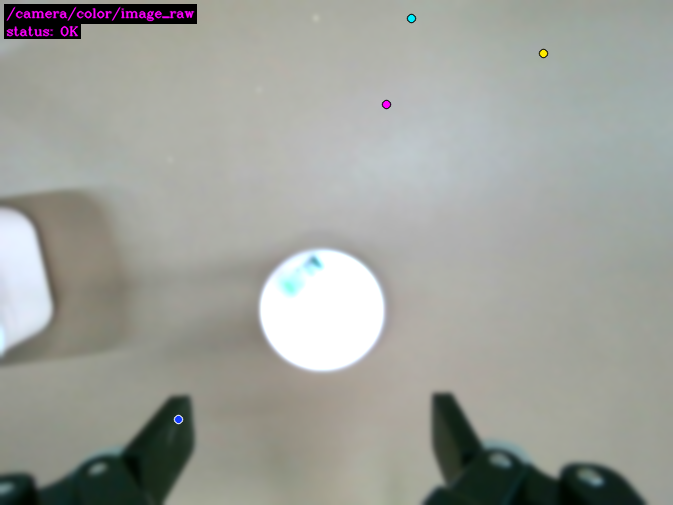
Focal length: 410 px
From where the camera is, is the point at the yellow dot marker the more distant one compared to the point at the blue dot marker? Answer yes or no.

Yes.

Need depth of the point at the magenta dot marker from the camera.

59.0 centimetres.

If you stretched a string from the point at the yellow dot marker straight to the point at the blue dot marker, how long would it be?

66.0 centimetres.

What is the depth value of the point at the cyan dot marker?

57.5 centimetres.

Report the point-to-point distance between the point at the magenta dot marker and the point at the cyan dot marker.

12.4 centimetres.

